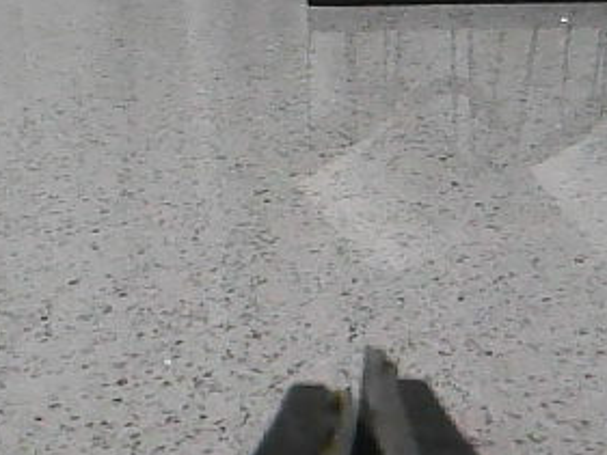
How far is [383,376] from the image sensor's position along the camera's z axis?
0.353ft

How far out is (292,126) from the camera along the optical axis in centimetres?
42.6

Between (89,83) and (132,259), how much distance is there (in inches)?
6.75

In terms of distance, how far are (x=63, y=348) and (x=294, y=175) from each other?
0.124m

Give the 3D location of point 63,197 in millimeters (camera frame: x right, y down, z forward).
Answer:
(-81, -10, 367)

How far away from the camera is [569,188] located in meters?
0.367

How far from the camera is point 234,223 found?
34.7 cm

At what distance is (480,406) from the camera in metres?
0.256

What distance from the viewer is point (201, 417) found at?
254 millimetres

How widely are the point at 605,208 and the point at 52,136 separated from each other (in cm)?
21.0

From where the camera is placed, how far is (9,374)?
27.2cm

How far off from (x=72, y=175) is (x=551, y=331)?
0.185m

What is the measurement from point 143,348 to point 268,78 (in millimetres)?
221

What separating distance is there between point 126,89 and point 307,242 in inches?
6.65

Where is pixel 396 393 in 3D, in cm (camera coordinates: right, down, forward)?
(1.0, 1.7, 11.0)

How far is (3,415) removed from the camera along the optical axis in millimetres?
257

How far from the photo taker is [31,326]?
292 mm

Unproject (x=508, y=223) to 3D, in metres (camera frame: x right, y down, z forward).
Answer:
(0.067, -0.001, 0.344)
